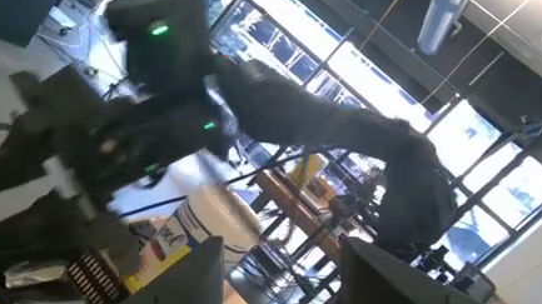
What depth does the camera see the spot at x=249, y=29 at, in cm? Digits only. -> 438
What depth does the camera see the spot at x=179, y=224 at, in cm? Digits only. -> 49
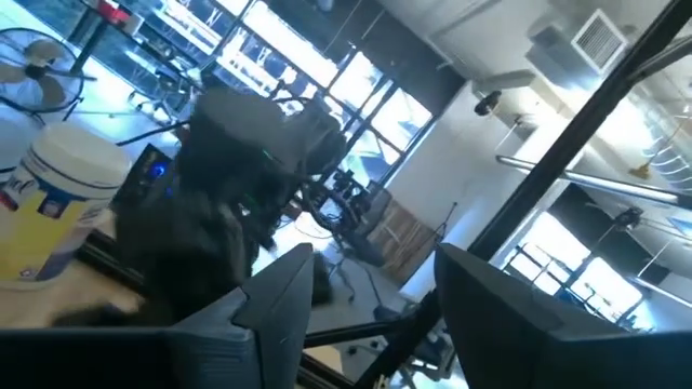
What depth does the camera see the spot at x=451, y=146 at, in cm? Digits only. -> 432
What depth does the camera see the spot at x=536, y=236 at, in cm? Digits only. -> 451
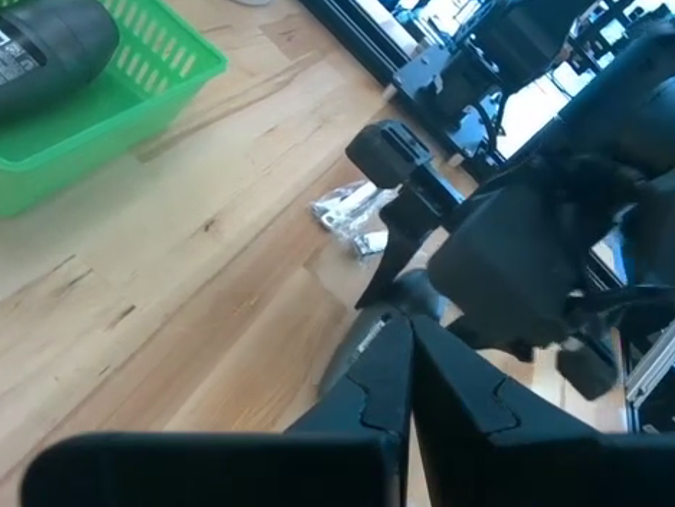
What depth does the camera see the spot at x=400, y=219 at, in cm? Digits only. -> 25
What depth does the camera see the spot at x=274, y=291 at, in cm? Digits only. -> 29
